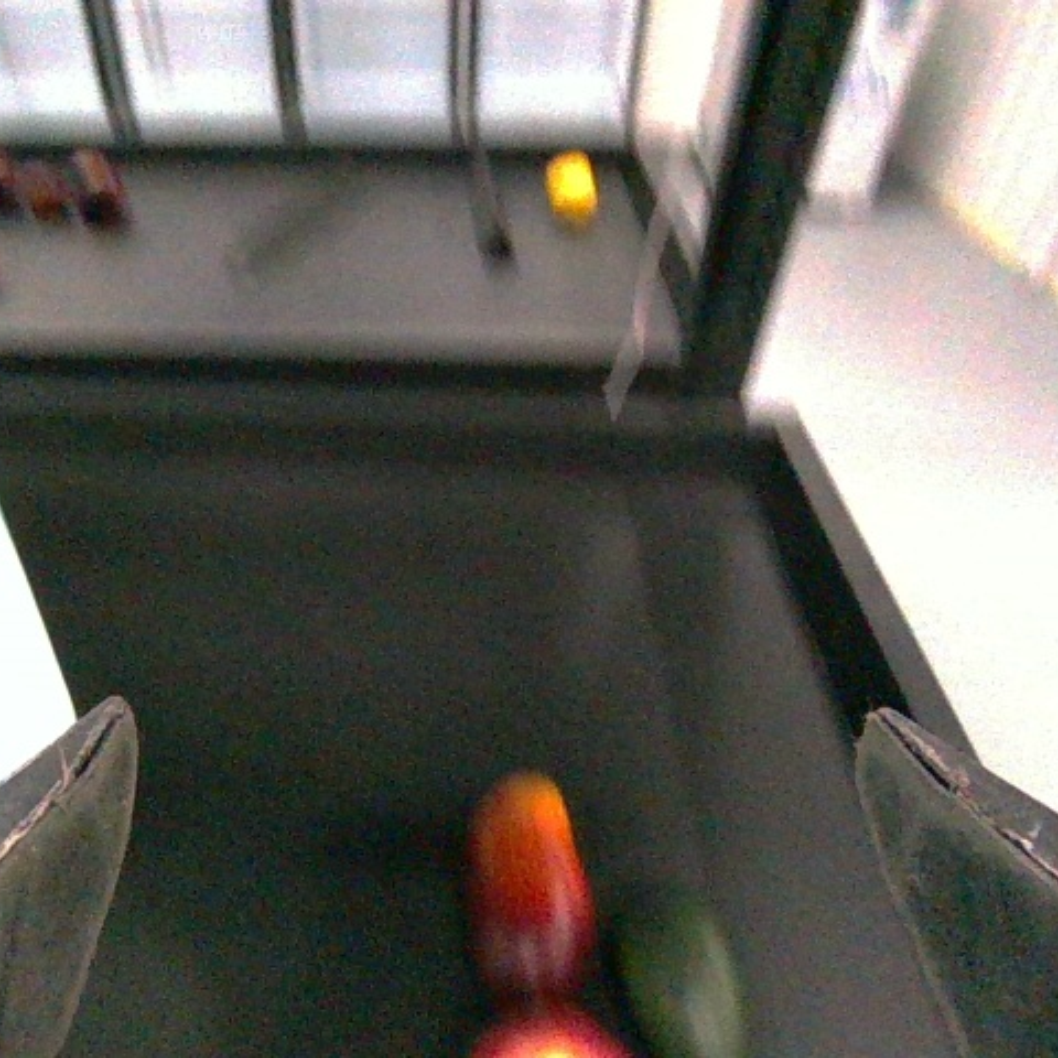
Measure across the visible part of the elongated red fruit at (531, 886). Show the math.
Physical size ≈ 4.9 cm
Edges: (469, 894), (587, 880)
Size in the image = sqrt((587 - 469)^2 + (894 - 880)^2) = 119 px
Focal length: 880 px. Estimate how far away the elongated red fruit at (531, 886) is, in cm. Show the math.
Depth = focal length * physical size / size in the image = 880 * 4.9 / 119 = 36.2 cm
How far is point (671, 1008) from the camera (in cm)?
32.4
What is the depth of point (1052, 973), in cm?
7.2
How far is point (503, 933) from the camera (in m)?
0.340
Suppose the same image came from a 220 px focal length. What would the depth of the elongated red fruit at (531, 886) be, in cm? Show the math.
Depth = focal length * physical size / size in the image = 220 * 4.9 / 119 = 9.1 cm
